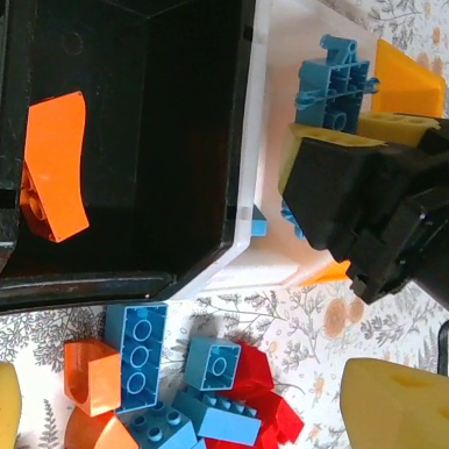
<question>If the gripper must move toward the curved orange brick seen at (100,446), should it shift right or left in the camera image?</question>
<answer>left</answer>
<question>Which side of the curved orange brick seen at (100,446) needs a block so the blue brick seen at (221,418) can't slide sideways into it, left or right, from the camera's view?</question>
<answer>right</answer>
